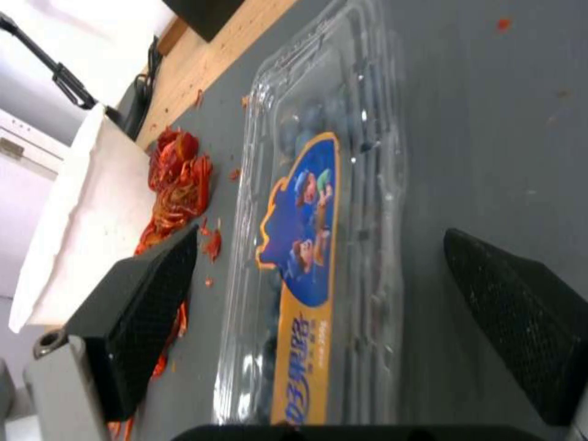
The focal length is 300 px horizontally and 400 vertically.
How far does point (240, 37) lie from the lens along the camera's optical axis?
1.227 ft

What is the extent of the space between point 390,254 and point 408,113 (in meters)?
0.07

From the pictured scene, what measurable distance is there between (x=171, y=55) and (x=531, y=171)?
614 millimetres

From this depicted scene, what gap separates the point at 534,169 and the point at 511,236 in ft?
0.08

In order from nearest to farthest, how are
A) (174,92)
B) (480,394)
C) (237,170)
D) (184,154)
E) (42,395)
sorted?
(42,395), (480,394), (237,170), (184,154), (174,92)

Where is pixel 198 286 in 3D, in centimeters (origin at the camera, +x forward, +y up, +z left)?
(27.2, -4.4, 8.9)

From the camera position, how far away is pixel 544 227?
0.380 ft

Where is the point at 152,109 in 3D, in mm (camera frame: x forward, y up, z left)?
(550, 158, 265)

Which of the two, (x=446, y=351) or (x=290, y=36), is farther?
(x=290, y=36)

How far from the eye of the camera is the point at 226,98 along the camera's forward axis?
0.35m

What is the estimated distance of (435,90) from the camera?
16.5 centimetres

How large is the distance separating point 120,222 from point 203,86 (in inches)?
6.88

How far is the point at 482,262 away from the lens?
97 millimetres

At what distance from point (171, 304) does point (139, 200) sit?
12.29 inches

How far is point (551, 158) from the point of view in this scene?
12.1 cm

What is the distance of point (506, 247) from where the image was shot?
0.402 feet

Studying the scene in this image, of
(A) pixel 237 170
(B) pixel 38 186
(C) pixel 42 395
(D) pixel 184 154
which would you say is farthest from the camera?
(B) pixel 38 186

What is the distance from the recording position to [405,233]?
15.4 cm

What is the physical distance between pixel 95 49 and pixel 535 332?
87.1 centimetres

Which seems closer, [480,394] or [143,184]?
[480,394]

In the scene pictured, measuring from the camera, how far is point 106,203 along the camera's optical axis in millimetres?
331

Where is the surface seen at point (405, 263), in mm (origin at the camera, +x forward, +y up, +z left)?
(149, -15, -56)

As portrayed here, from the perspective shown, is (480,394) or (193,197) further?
(193,197)
